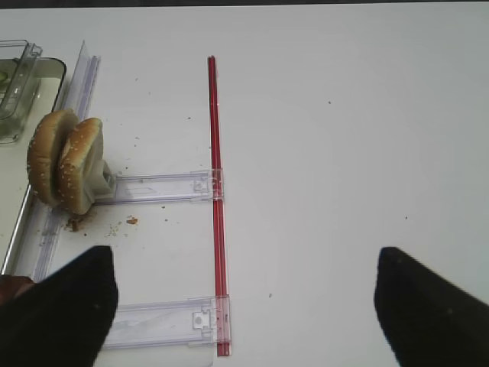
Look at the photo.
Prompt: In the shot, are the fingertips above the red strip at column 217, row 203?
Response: no

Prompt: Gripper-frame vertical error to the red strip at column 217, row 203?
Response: 4.0 inches down

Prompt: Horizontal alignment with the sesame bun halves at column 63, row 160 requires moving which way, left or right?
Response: left

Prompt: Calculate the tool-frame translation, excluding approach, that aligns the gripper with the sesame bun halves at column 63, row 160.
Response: 6.1 inches left; 1.4 inches down

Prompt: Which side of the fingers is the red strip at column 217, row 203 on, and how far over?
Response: 1.2 inches left

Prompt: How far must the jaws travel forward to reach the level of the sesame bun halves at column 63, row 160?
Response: roughly 8.0 inches

